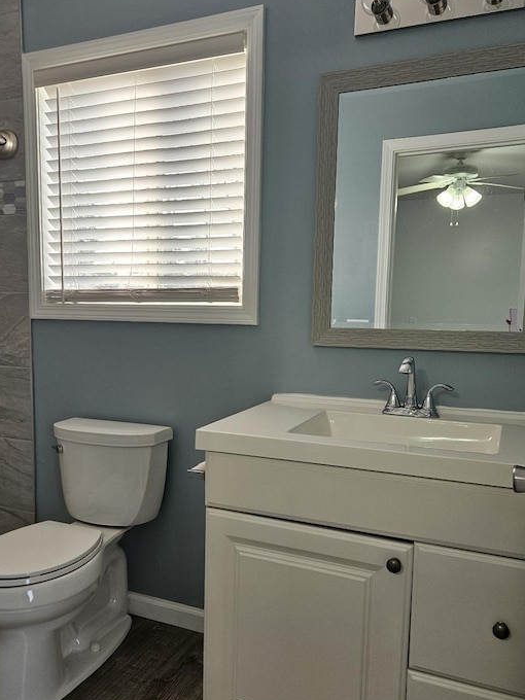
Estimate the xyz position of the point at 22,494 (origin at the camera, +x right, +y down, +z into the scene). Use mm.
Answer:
(-997, 600, 2433)

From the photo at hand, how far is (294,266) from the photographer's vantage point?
76.8 inches

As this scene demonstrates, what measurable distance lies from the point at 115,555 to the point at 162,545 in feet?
0.57

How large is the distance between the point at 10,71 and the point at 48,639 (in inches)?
80.5

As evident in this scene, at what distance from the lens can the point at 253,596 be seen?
1496 mm

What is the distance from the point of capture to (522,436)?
5.00 ft

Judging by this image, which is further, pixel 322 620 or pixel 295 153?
pixel 295 153

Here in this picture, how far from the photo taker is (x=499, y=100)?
5.49 ft

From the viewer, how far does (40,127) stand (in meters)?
2.29

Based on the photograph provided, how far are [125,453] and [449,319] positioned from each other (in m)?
1.13

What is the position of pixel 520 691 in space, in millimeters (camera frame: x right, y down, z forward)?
(547, 725, 1258)

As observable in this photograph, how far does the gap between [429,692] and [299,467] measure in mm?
577

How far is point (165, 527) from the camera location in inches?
86.3

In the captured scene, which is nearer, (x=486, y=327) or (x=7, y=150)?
(x=486, y=327)

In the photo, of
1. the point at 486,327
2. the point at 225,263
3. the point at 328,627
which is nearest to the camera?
the point at 328,627

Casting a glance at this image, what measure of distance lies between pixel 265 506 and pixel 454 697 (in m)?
0.59

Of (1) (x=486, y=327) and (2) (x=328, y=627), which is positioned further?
(1) (x=486, y=327)

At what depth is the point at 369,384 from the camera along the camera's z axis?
1.87 m

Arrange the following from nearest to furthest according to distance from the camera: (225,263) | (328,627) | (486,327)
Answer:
(328,627), (486,327), (225,263)

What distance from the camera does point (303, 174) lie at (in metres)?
1.92

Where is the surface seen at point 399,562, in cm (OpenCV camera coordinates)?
(31, 48, 134)

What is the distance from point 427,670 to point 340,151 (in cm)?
144

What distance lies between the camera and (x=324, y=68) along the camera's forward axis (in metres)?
1.87
